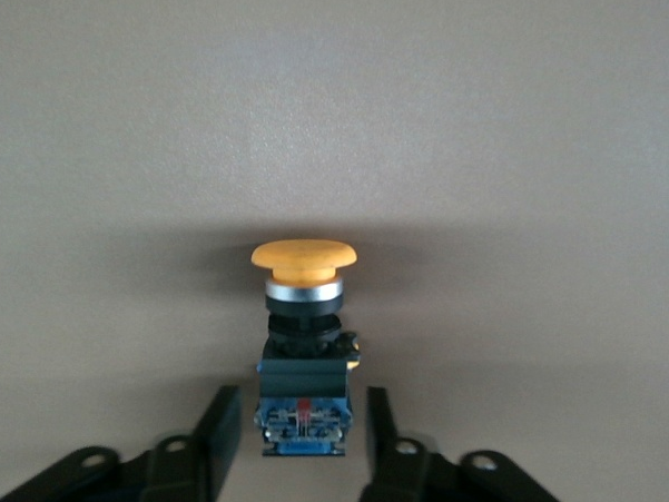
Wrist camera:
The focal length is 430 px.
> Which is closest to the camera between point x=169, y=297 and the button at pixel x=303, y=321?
Comparing how far point x=169, y=297 and the button at pixel x=303, y=321 are from the camera, the nearer is the button at pixel x=303, y=321.
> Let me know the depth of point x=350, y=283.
The depth at point x=350, y=283 is 18.0 cm.
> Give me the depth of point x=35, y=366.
Measured from the camera, point x=35, y=366 is 18.1 cm away.
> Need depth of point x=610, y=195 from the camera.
The photo places point x=610, y=195 at a depth of 17.8 cm.
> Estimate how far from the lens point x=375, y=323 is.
Looking through the camera, point x=375, y=323 is about 18.2 cm away.
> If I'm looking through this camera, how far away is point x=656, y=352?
The estimated depth of point x=656, y=352 from the camera is 18.8 cm.
